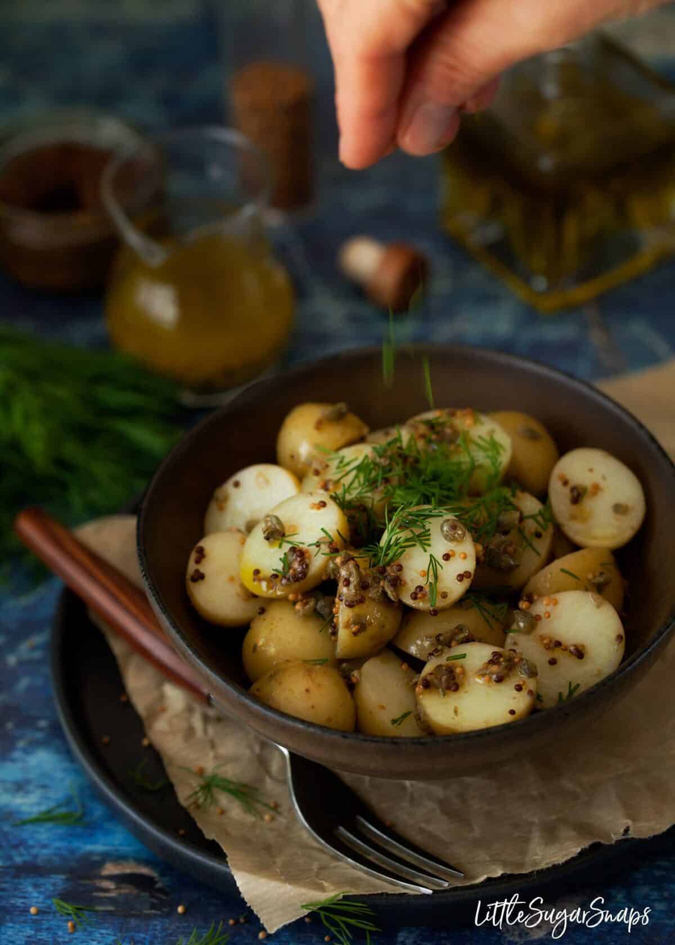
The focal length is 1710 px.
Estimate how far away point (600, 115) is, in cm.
86.6
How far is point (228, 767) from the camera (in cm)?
63.9
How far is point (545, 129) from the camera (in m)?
0.86
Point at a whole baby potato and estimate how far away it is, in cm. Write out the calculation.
Position in the image: (308, 693)
Edge pixels: (260, 678), (355, 711)
Apparent size = √((355 - 260)² + (711 - 678)²) = 101 px
Actual size ≈ 3.4 cm
Distance from the camera = focal length · actual size / apparent size = 1710 · 3.4 / 101 = 57.6 cm
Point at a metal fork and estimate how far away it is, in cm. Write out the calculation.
Position in the image: (301, 773)
Edge pixels: (18, 516), (434, 890)
Apparent size = √((434 - 18)² + (890 - 516)²) = 559 px
Actual size ≈ 20.3 cm
Distance from the camera = focal length · actual size / apparent size = 1710 · 20.3 / 559 = 62.1 cm
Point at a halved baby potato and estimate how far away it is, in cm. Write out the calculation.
Position in the image: (571, 643)
Edge pixels: (540, 703), (604, 598)
Apparent size = √((604 - 540)² + (703 - 598)²) = 123 px
Actual size ≈ 4.2 cm
Distance from the camera = focal length · actual size / apparent size = 1710 · 4.2 / 123 = 58.4 cm
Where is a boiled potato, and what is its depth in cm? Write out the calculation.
Position in the image: (475, 689)
Edge pixels: (417, 698), (536, 679)
Apparent size = √((536 - 417)² + (698 - 679)²) = 121 px
Actual size ≈ 4.0 cm
Distance from the camera = focal length · actual size / apparent size = 1710 · 4.0 / 121 = 56.5 cm
